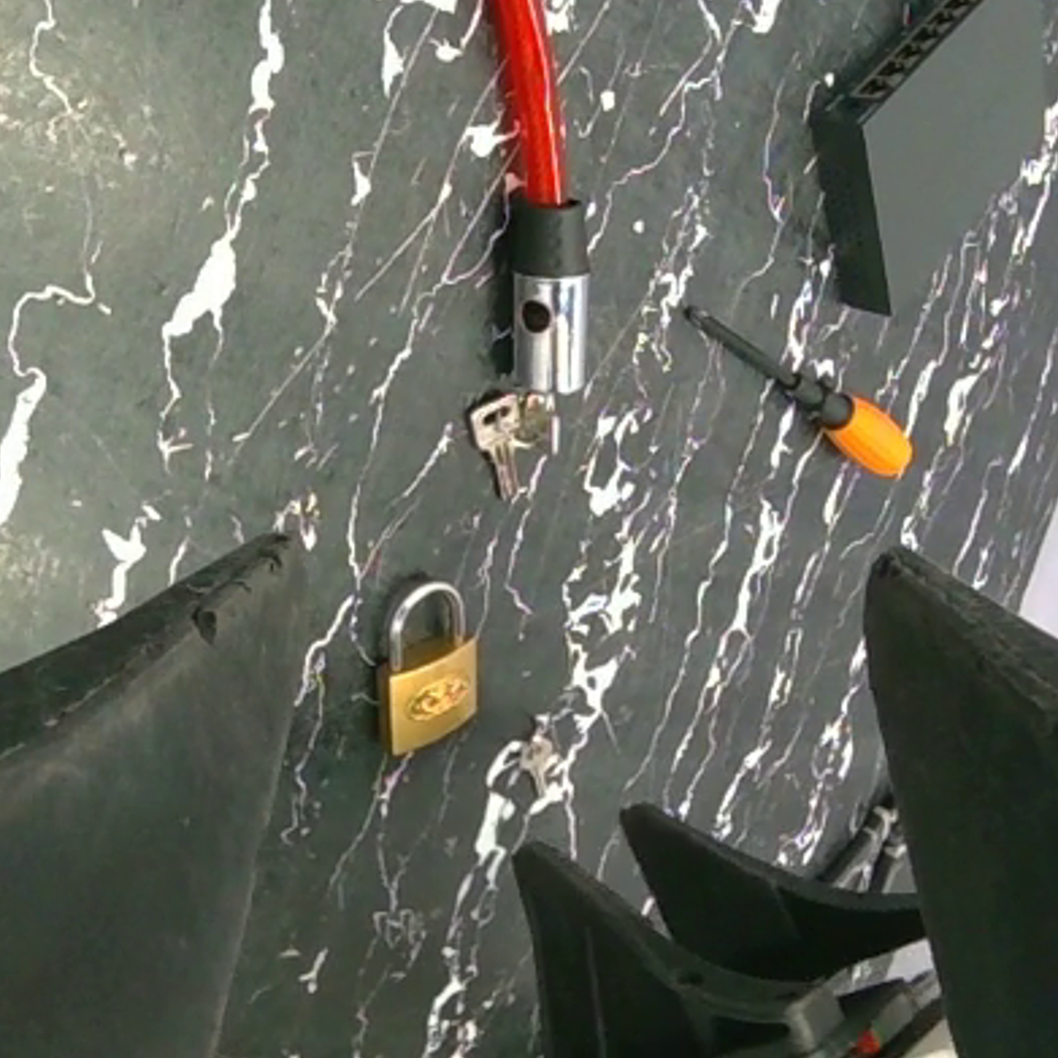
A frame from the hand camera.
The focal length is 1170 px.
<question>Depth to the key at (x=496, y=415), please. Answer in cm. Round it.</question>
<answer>38 centimetres</answer>
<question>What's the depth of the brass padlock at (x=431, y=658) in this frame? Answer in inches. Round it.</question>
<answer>15 inches</answer>
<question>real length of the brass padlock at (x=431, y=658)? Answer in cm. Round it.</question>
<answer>5 centimetres</answer>
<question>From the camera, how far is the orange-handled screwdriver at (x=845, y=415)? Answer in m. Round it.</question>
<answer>0.54 metres</answer>
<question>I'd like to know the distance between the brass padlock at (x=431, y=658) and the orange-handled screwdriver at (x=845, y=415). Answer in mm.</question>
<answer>240 millimetres</answer>
